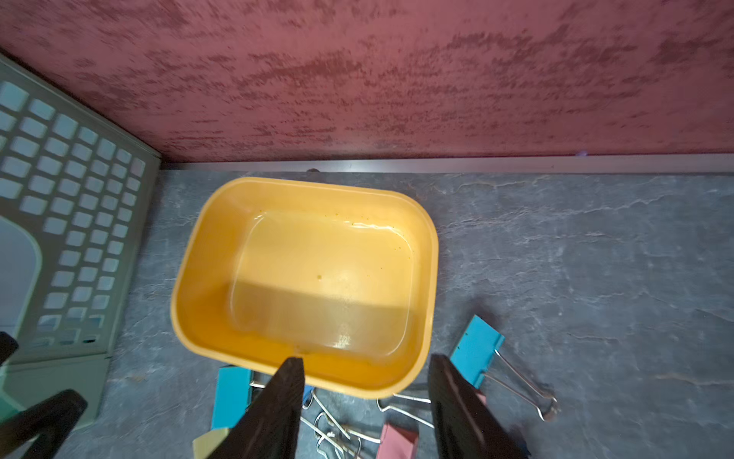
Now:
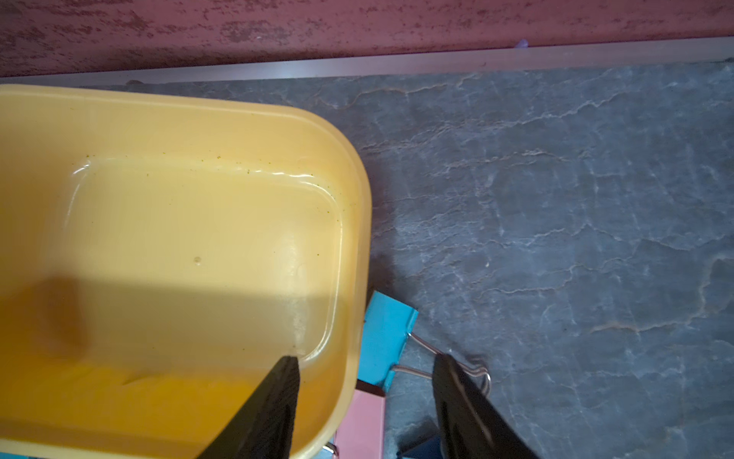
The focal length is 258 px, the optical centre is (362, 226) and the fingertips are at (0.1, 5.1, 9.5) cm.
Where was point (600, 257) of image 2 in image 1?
[657, 319]
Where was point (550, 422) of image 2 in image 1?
[620, 449]
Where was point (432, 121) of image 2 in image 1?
[514, 206]
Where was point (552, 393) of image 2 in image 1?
[621, 425]
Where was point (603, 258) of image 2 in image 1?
[660, 320]
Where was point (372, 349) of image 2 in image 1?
[467, 357]
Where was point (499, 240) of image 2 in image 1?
[569, 296]
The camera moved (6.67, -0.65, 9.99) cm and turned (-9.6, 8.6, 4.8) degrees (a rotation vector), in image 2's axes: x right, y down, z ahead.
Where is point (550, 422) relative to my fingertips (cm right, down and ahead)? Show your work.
In image 1: (620, 449)
Lens distortion: small
Without the rotation = (620, 449) rotated by (9.6, -8.6, -4.8) degrees = (544, 347)
Shift in y = 347 - 422 = -75 px
Pixels from centre = 347 - 226 = 121 px
Depth = (focal length * move down - pixels from centre * move ahead) / shift = (258 * (-0.65) - 121 * 9.99) / (-75) = (-167.7 - 1208.79) / (-75) = -1376.49 / (-75) = 18.4 cm
Right of the camera: about 13.5 cm
Down from the camera: about 13.1 cm
Offset = (right, down, depth) - fingertips = (13.5, 13.1, 18.4) - (0.1, 5.1, 9.5) = (13.4, 8.0, 8.9) cm
Between the fingers? no
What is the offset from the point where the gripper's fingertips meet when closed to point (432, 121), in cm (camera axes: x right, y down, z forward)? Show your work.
In image 1: (514, 206)
Lens distortion: small
Without the rotation = (514, 206) rotated by (9.6, -8.6, -4.8) degrees = (466, 154)
Shift in x = 466 - 432 = 34 px
Pixels from centre = 466 - 362 = 104 px
Depth = (focal length * move right - pixels from centre * move ahead) / shift = (258 * 6.67 - 104 * 9.99) / 34 = (1720.86 - 1038.96) / 34 = 681.9 / 34 = 20.1 cm
Right of the camera: about 5.5 cm
Down from the camera: about -7.6 cm
Offset = (right, down, depth) - fingertips = (5.5, -7.6, 20.1) - (0.1, 5.1, 9.5) = (5.4, -12.7, 10.6) cm
Between the fingers? no
